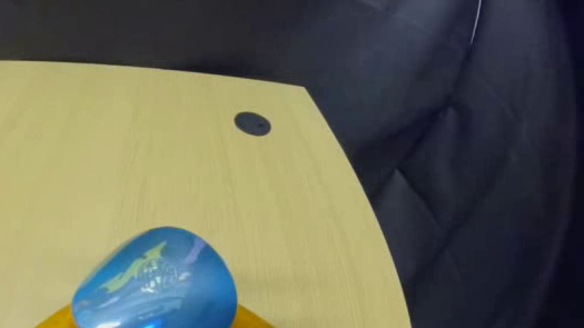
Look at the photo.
1. What's the depth to the wooden table at <106, 175>? Report lengths in centimeters. Roughly is fine.
About 35 centimetres.
2. How far off is the wooden table at <106, 175> from the glossy blue cap at <156, 288>? Report lengths in centimeters. Roughly is fine.
About 31 centimetres.
3. For the log: distance between the spot at <312, 301> and the spot at <149, 295>? Report lengths in centimeters. Roughly is fine.
About 28 centimetres.
4. Tell me how far into the scene the glossy blue cap at <156, 288> sits, measured from the camera. Report lengths in centimeters. Roughly is fine.
About 8 centimetres.
5. Can you tell if the spot at <199, 17> is more than 30 centimetres away from the camera?
Yes.
6. Give me the direct distance from the spot at <445, 128> to the spot at <266, 205>. Report lengths in centimeters. Roughly is fine.
About 68 centimetres.
